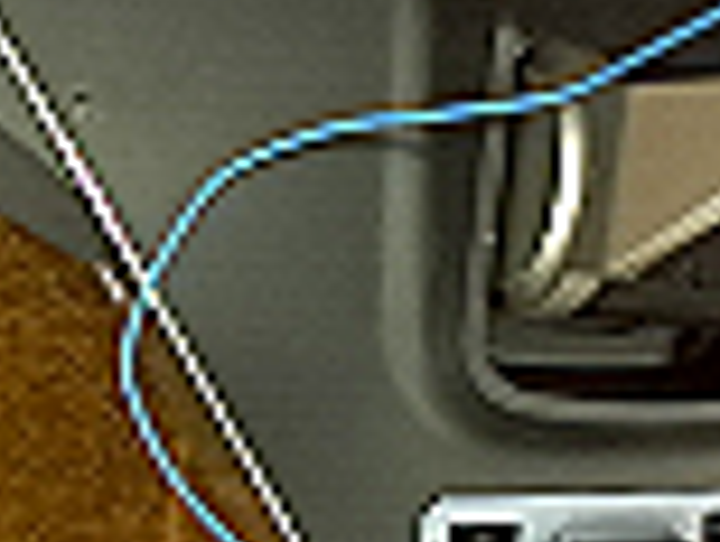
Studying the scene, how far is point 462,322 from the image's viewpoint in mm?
387

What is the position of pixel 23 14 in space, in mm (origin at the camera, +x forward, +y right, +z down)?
(372, -140, -107)

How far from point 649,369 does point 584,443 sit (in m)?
0.077

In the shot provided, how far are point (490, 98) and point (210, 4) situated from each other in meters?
0.131

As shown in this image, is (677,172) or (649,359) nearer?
(677,172)

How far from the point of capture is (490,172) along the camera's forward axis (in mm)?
379

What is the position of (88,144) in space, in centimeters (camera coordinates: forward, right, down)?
(37.5, -11.5, -5.3)

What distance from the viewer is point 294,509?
0.393m

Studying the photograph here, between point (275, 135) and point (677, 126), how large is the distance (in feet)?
0.578

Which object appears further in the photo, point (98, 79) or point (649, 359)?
point (649, 359)

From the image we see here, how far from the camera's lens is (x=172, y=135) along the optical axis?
1.251 ft

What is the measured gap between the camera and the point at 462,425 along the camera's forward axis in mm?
406

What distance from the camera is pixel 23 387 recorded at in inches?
26.92

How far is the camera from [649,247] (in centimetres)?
30.6

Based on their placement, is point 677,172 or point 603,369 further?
point 603,369

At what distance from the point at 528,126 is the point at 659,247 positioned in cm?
8.7

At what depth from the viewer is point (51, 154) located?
0.383 m

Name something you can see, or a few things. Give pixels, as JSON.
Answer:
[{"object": "blue cable", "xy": [144, 313]}]
